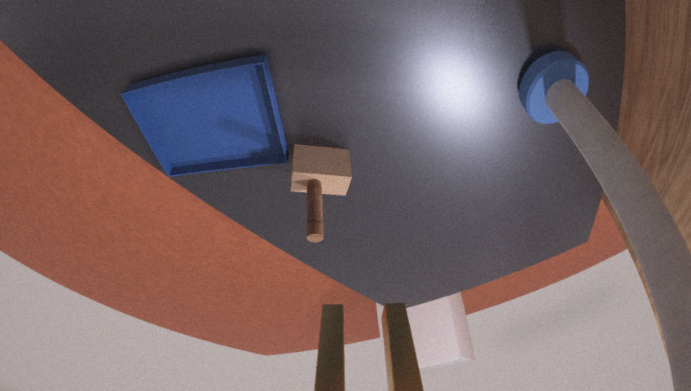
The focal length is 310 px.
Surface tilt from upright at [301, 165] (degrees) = 0
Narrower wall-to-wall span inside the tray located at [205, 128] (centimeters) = 12
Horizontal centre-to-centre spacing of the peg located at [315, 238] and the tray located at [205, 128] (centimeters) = 13
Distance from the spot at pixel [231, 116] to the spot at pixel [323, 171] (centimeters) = 11
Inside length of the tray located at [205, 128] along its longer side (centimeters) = 15
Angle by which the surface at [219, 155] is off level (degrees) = 0
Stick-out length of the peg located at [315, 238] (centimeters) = 7
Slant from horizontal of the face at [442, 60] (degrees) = 0
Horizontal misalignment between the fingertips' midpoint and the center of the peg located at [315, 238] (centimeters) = 13
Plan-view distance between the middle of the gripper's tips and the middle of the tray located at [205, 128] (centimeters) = 15
